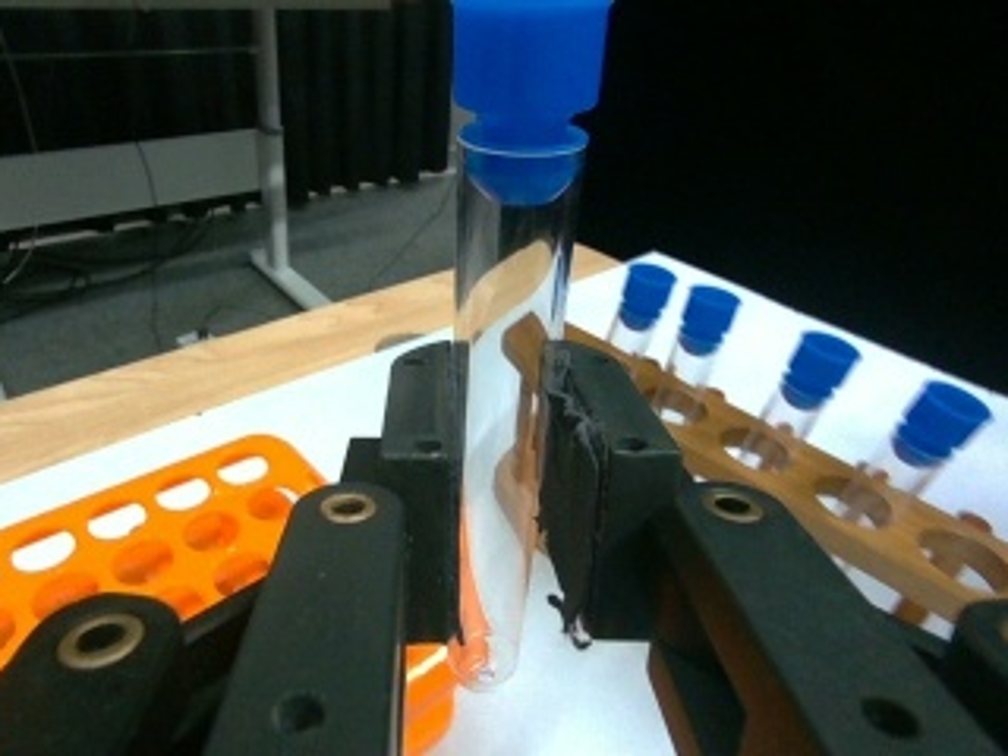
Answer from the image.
Question: False or true: from the camera, it is false that the blue cap located at (x=820, y=363) is left of the blue-capped test tube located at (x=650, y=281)?
Answer: true

Question: To swap the places of the blue cap located at (x=820, y=363) and the blue-capped test tube, which way in the image must the blue-capped test tube move, right or left?
Answer: right

